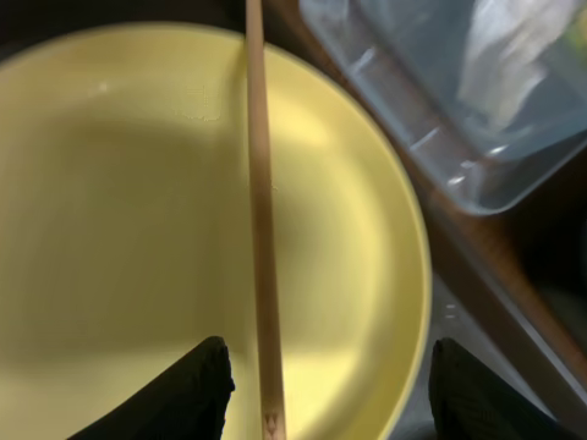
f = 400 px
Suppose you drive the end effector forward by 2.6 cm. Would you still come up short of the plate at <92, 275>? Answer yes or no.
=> Yes.
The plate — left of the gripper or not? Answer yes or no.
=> Yes.
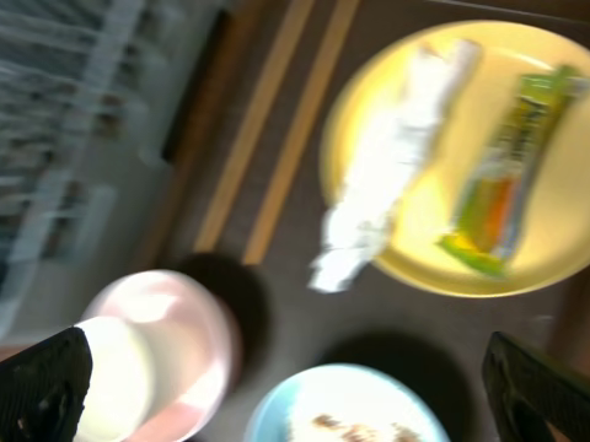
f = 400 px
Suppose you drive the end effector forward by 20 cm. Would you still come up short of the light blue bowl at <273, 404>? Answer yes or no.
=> No.
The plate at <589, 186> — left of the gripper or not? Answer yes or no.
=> No.
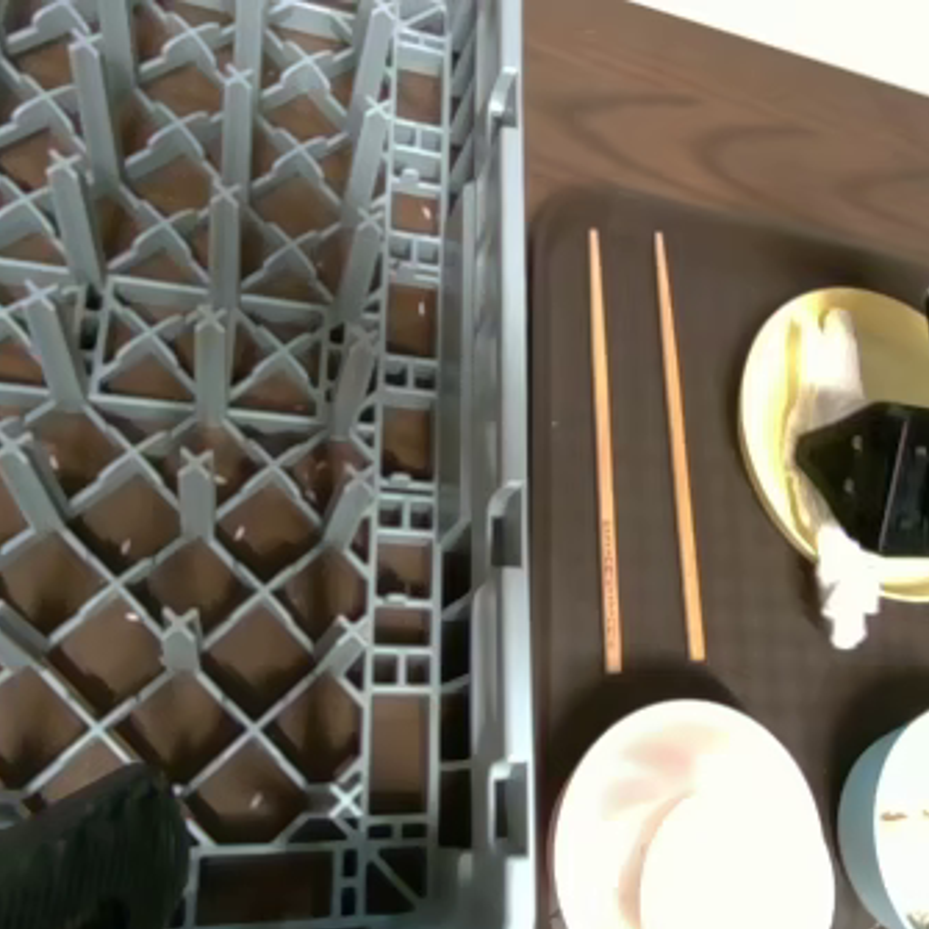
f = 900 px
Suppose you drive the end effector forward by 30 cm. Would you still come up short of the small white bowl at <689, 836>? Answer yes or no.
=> No.
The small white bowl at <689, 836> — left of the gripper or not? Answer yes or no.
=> No.
